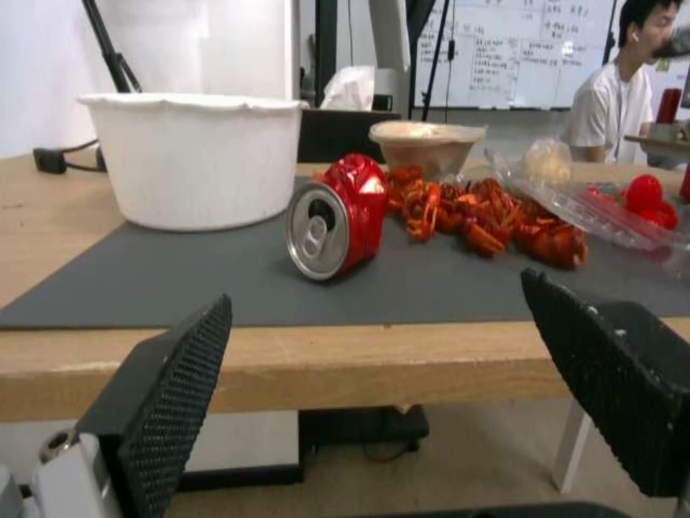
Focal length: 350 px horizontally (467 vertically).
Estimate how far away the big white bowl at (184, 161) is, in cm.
33.3
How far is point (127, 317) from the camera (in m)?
0.211
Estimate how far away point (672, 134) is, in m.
1.371
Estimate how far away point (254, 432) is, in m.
1.029
